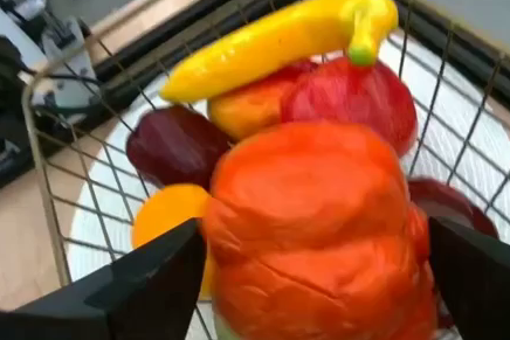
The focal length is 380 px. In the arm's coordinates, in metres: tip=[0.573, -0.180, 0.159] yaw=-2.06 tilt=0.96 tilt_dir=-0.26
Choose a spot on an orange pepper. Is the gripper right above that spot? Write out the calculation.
Orange pepper: pixel (311, 245)
Where the gripper would land: (315, 231)
Gap right in the image ≈ 0.003 m
Gap up in the image ≈ -0.011 m
Image right, in the arm's axes = (cos(yaw), sin(yaw)) = (cos(-2.06), sin(-2.06)) = (-0.470, -0.883)
Image up, in the arm's axes = (-sin(yaw), cos(yaw)) = (0.883, -0.470)
Move = gap right · image right + gap up · image up = 0.003 · (-0.470, -0.883) + (-0.011) · (0.883, -0.470) = (-0.011, 0.003) m
Goal = tip + move = (0.573, -0.180) + (-0.011, 0.003) = (0.562, -0.177) m
Distance to move = √((-0.011)² + 0.003²) = 0.011 m
Lined up (within 0.02 m)? 0.011 < 0.02, so yes
